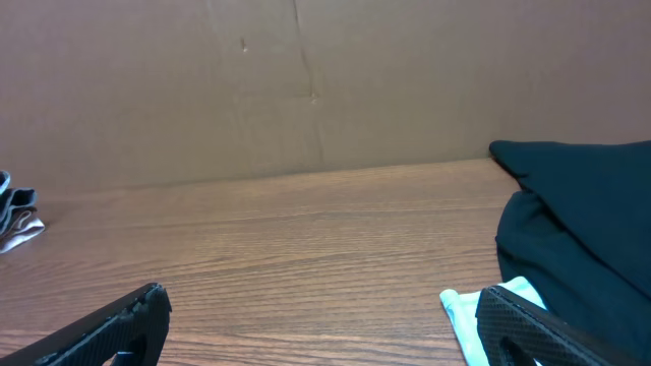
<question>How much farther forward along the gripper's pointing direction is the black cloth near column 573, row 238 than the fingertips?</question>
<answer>22.6 centimeters</answer>
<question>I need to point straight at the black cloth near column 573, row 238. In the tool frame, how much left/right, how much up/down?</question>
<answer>right by 26.9 centimeters, down by 13.1 centimeters</answer>
